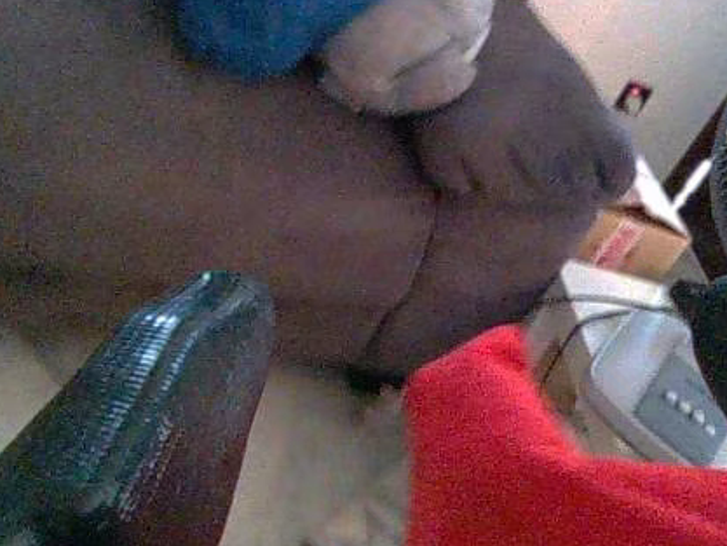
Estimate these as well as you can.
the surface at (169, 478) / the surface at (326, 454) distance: 40.2 in
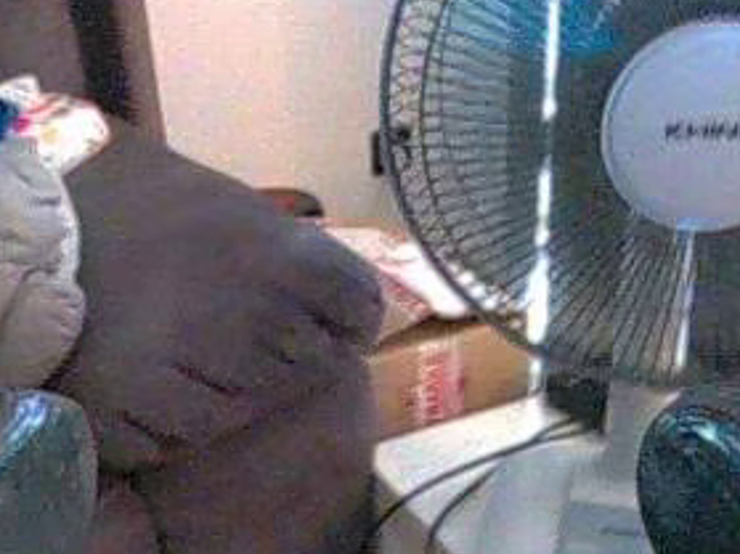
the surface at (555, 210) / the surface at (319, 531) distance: 17.3 in
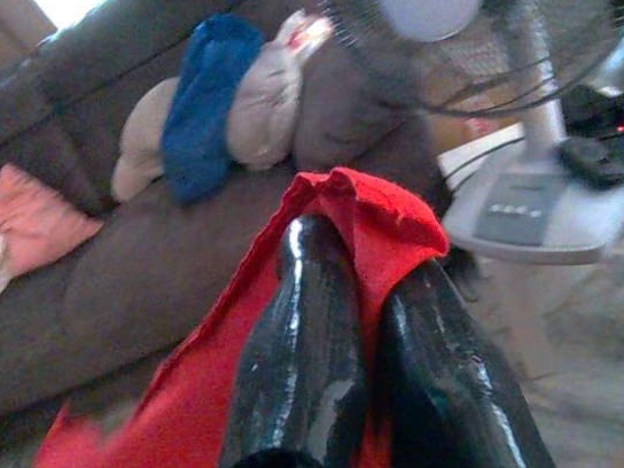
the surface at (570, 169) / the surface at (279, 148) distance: 21.5 in
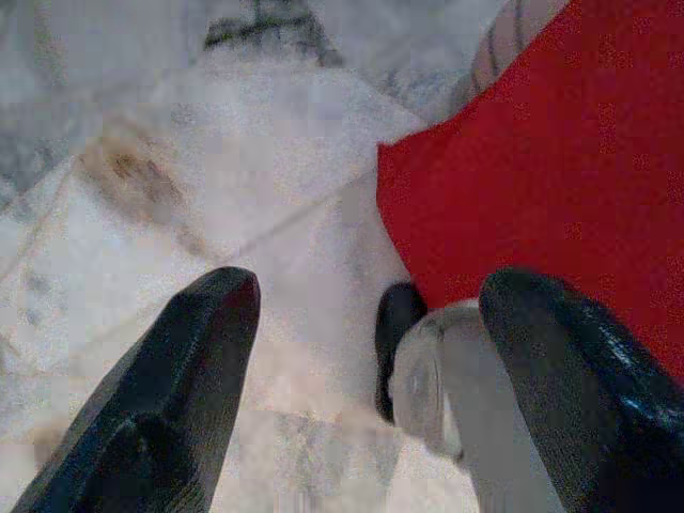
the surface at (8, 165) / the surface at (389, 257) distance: 22.6 in
